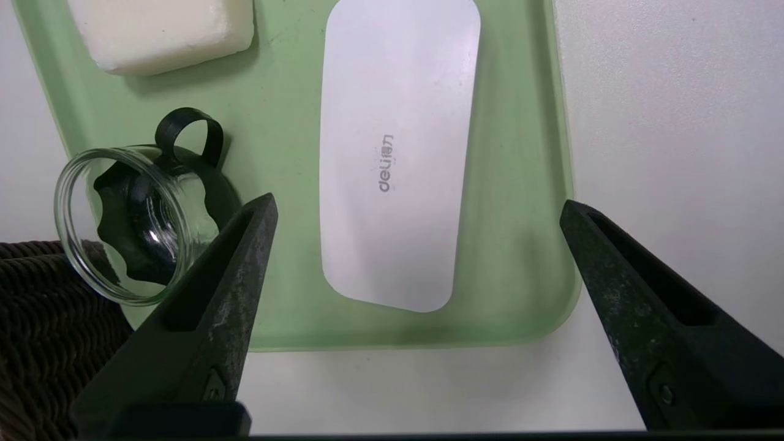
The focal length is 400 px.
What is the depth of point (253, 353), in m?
0.245
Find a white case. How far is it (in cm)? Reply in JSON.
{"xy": [395, 159], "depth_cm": 15.4}
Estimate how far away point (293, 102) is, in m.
0.196
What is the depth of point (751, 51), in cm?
14.1
